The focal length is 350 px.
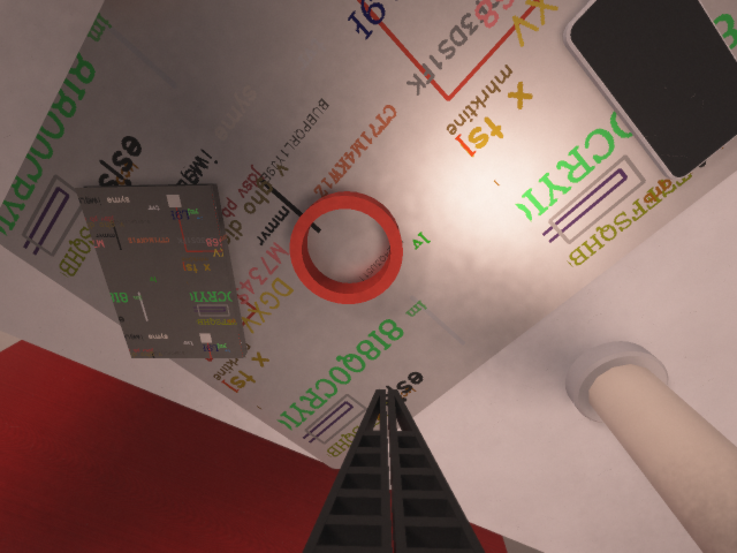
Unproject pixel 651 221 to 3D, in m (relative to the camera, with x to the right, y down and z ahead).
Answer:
(0.245, -0.047, 0.302)

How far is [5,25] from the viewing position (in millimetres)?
262

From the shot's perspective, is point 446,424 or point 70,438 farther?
point 70,438

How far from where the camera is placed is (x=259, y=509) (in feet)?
1.914

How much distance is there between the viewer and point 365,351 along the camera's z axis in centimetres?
36.1

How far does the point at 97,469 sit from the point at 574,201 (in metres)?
0.715

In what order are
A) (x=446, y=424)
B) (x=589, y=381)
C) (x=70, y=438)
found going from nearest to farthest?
(x=589, y=381), (x=446, y=424), (x=70, y=438)

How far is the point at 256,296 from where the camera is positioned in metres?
0.341

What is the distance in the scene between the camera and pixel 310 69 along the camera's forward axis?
0.266 metres

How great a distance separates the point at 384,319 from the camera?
0.346 metres

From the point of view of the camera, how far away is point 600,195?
11.60 inches

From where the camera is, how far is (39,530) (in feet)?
1.433

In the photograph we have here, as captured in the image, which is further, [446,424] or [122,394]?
[122,394]

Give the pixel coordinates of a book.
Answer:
(167, 269)

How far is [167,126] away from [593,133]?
0.344 m

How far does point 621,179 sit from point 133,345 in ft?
1.575

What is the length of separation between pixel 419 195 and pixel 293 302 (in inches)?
6.22

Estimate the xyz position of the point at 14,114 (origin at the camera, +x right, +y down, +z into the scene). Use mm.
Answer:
(-291, -133, 285)

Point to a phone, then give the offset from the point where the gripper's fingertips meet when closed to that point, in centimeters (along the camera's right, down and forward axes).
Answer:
(661, 76), offset (20.7, -18.9, 13.0)
